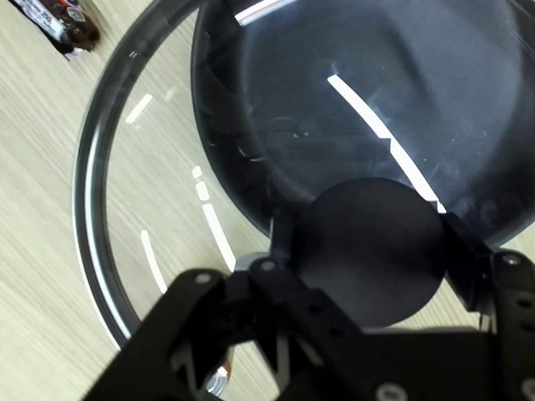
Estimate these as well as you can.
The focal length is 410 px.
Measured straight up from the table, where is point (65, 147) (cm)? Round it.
0 cm

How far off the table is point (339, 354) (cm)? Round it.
27 cm

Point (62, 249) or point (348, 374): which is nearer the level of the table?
Point (62, 249)

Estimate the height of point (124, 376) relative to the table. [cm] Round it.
27 cm

